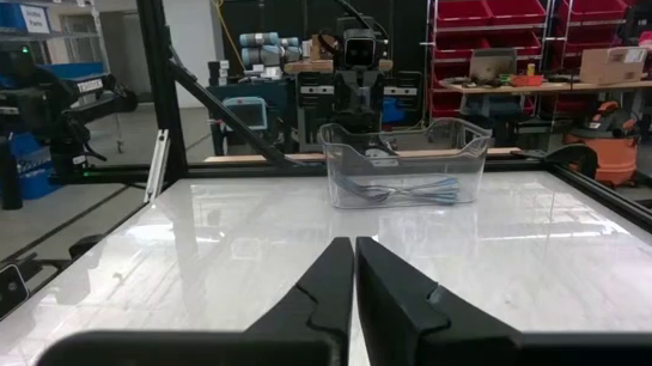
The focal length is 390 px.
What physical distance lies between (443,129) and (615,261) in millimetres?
313

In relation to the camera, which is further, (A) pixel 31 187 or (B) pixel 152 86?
(A) pixel 31 187

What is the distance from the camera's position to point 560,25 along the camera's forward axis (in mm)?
4374

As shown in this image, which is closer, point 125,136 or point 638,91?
point 638,91

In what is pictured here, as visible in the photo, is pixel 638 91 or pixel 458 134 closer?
pixel 458 134

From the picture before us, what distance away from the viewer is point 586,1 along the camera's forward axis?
427.5cm

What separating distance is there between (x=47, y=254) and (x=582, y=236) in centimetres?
274.4

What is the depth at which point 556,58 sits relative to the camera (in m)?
4.438

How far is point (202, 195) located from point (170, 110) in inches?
7.32

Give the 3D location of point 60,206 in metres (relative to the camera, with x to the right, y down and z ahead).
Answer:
(-2.152, 0.189, 3.026)

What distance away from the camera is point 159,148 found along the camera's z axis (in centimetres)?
72.1

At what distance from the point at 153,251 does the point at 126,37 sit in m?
5.313

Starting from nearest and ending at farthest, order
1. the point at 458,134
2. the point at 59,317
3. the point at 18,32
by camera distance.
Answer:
the point at 59,317 → the point at 458,134 → the point at 18,32

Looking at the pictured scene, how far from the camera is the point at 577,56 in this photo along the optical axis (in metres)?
4.408

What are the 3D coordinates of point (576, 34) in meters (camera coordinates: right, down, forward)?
(2.773, -1.655, 4.348)

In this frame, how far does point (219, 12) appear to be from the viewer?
467.9 cm

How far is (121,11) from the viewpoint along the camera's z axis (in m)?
4.564

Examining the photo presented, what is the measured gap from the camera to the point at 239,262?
0.456m

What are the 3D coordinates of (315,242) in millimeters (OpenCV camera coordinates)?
(-15, 77, 499)

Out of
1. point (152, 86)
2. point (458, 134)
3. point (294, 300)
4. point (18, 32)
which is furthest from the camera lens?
point (18, 32)

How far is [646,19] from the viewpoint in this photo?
3987mm

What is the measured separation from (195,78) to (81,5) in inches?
172.78

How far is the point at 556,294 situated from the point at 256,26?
15.975ft
